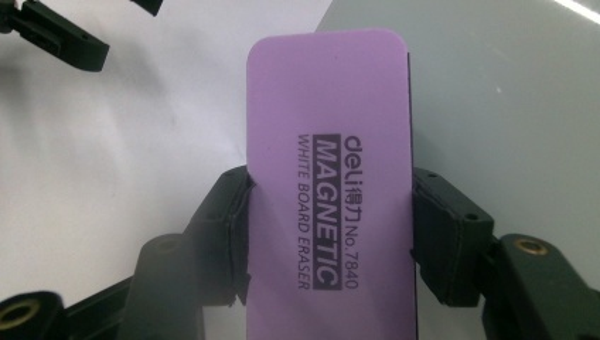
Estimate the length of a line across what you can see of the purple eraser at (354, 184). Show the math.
Real size ≈ 4.1 cm
Edge pixels: (256, 184), (411, 184)
Size in the image = 411 - 256 = 155 px
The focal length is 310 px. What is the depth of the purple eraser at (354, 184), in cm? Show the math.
Depth = focal length · real size / size in the image = 310 · 4.1 / 155 = 8.2 cm
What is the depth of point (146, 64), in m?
0.285
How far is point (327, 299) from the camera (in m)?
0.079
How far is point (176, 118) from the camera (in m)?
0.252
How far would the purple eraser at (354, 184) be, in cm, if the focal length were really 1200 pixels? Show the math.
Depth = focal length · real size / size in the image = 1200 · 4.1 / 155 = 31.7 cm
